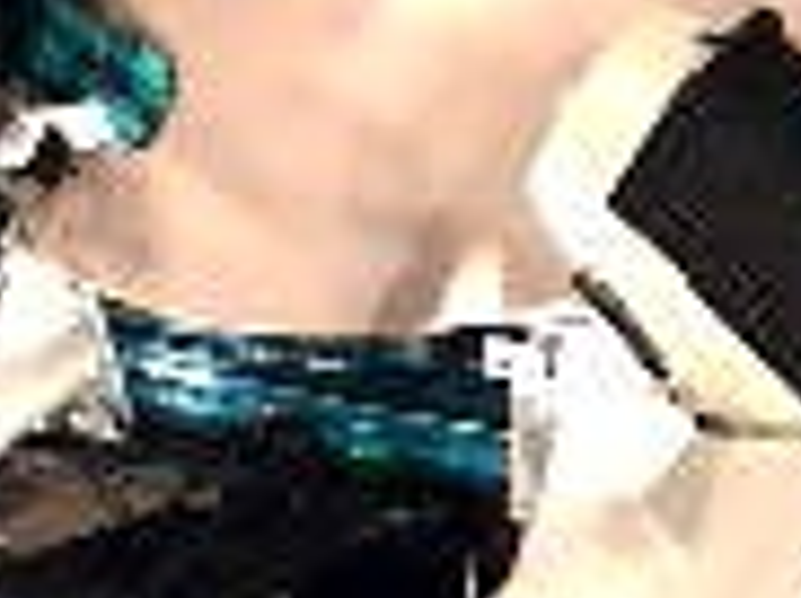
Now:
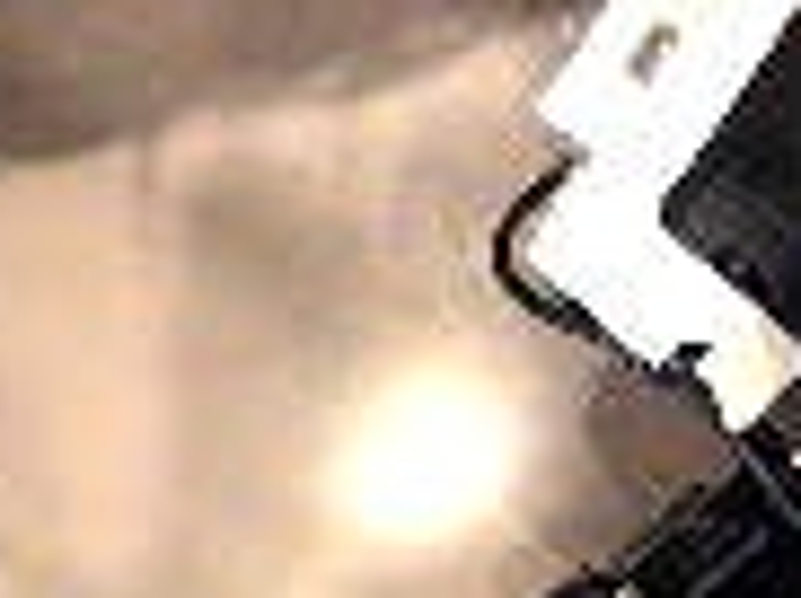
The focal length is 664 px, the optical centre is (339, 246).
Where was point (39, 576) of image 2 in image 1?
[288, 190]
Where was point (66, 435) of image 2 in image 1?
[319, 59]
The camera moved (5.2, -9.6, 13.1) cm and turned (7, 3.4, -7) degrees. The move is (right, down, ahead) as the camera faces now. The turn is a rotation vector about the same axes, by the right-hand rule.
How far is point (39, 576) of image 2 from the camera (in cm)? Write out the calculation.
Same point in image 1: (288, 190)
Lens distortion: too large to triangulate
Estimated depth ≈ 18.4 cm
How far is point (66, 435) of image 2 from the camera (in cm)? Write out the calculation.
Same point in image 1: (319, 59)
Lens distortion: too large to triangulate
Estimated depth ≈ 15.8 cm
